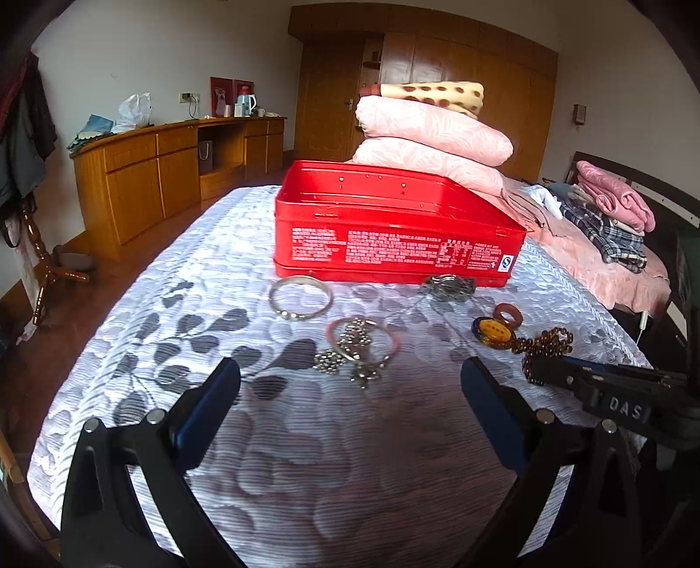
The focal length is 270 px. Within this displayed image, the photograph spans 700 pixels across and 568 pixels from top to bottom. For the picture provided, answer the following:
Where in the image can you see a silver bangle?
(300,299)

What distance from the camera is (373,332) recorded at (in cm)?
18.7

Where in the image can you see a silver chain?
(361, 345)

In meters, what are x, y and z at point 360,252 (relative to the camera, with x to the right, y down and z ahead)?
(0.007, -0.028, 0.219)

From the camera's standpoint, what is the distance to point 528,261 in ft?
1.088

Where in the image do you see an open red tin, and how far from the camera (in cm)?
(394, 245), 21.9 cm

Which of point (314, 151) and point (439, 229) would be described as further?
point (314, 151)

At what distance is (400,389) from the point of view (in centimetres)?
14.8

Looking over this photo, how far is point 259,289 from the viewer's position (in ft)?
0.693

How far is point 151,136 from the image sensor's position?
1027 millimetres

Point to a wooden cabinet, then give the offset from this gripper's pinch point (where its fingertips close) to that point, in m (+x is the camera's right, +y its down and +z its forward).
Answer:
[166,175], offset (-1.132, -0.721, 1.133)

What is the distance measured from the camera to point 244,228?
1.012 feet

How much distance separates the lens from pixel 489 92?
95.23 inches

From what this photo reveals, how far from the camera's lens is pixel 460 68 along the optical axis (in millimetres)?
2338

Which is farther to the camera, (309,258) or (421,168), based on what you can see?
(421,168)

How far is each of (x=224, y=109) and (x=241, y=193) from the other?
2533 millimetres

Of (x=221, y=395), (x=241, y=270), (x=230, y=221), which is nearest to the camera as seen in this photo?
(x=221, y=395)

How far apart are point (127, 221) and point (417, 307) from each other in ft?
5.219

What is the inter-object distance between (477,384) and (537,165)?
3.982 m

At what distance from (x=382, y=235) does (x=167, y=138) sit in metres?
1.703

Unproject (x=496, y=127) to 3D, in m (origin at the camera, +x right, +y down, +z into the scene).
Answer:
(1.879, -2.064, 2.661)
